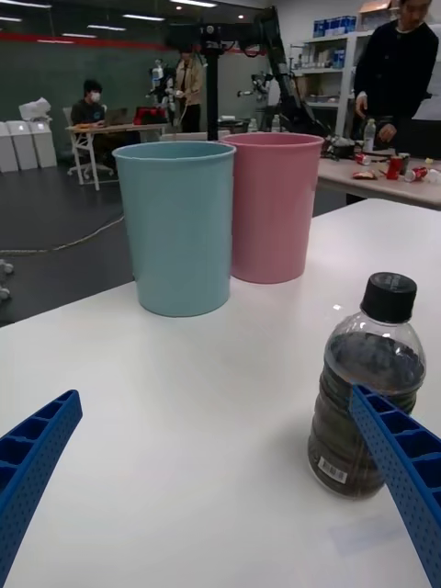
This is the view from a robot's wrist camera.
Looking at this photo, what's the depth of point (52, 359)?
Maybe 45.3 cm.
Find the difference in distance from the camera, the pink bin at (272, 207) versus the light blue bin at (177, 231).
Something like 8.3 cm.
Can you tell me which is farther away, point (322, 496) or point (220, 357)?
The more distant is point (220, 357).
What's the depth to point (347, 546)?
About 26.3 cm.
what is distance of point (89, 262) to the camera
Approximately 277.4 cm.
